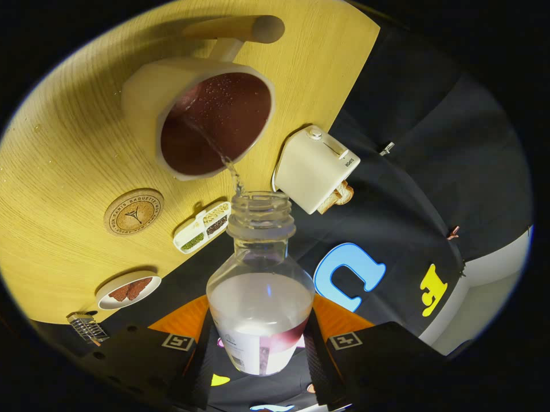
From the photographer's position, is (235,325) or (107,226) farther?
(107,226)

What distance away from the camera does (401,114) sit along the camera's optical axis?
702 millimetres

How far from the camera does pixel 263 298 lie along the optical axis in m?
0.083

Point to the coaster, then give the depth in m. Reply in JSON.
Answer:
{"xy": [134, 212], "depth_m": 0.193}

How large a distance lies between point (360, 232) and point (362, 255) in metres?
0.110

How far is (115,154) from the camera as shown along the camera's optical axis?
0.122 metres

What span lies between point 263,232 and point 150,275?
1.186 ft

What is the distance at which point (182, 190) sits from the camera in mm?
256

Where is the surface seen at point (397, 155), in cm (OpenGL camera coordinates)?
(69.1, 32.7, -85.5)

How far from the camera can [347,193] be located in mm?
469

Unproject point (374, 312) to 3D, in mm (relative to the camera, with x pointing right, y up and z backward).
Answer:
(437, -512, -592)

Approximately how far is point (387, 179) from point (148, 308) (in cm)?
128.1

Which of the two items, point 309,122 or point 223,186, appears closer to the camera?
point 223,186

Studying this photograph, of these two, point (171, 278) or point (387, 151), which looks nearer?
point (171, 278)

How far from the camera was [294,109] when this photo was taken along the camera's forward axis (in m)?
0.326

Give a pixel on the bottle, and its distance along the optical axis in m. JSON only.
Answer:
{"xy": [259, 286], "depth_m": 0.086}

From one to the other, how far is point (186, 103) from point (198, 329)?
0.192 m

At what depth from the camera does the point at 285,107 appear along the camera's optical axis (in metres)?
0.297

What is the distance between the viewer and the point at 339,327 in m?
0.079

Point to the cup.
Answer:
[204, 117]
